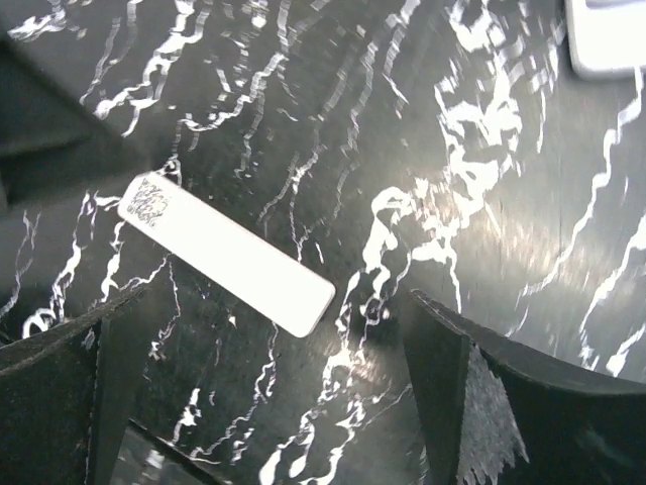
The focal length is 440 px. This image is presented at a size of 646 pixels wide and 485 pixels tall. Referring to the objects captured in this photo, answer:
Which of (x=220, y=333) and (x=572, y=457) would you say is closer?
(x=572, y=457)

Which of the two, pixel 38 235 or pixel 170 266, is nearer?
pixel 170 266

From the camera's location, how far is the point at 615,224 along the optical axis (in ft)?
0.802

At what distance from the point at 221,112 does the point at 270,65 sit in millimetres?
44

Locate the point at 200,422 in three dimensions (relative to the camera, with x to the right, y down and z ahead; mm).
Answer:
(-82, 120, 284)

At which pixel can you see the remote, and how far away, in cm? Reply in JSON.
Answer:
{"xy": [227, 253], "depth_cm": 26.3}

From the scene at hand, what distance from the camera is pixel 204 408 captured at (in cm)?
28.4

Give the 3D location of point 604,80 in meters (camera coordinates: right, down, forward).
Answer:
(0.154, -0.089, 0.249)

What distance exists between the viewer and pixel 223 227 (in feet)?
0.870

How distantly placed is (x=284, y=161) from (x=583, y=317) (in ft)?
0.639

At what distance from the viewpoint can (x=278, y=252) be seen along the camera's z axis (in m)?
0.266

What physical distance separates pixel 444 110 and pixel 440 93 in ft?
0.035

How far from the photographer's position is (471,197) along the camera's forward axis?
0.849ft

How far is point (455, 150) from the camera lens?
0.262 meters

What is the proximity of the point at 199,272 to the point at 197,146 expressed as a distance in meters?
0.085

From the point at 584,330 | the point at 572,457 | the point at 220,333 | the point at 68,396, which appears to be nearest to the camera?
the point at 572,457

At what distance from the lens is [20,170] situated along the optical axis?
0.538 feet

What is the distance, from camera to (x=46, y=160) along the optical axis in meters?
0.173
